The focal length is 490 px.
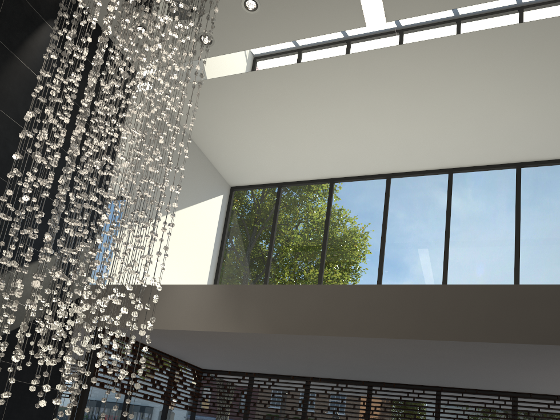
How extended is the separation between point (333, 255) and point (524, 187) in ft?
8.80

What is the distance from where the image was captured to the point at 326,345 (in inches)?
184

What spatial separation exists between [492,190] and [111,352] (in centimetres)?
541

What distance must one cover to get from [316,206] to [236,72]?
2.41 metres

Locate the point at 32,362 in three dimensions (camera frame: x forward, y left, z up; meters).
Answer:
(4.49, 2.36, -1.42)

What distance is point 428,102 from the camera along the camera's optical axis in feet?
20.7

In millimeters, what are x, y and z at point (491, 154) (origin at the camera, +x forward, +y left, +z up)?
(6952, -2819, 712)

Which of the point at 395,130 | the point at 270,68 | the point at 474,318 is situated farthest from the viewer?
the point at 395,130

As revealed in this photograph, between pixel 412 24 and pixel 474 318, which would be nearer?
pixel 474 318

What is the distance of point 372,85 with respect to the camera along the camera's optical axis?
6189 millimetres

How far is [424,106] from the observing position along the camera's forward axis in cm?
636

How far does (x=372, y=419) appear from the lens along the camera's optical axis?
5.90 meters

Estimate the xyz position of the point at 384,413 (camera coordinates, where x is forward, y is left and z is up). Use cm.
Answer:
(596, -136, -257)

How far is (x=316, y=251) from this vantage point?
7478 millimetres

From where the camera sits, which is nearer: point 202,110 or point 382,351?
point 382,351

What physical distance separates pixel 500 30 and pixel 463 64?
496mm

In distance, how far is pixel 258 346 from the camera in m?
5.13

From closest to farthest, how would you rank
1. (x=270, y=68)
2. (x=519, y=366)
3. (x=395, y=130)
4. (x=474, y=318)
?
1. (x=474, y=318)
2. (x=519, y=366)
3. (x=270, y=68)
4. (x=395, y=130)

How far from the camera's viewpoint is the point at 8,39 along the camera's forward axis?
4823 mm

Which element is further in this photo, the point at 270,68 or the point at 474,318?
the point at 270,68

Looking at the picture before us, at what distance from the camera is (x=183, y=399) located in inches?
264

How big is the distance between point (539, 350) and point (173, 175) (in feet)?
16.5

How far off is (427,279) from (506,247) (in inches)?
42.1
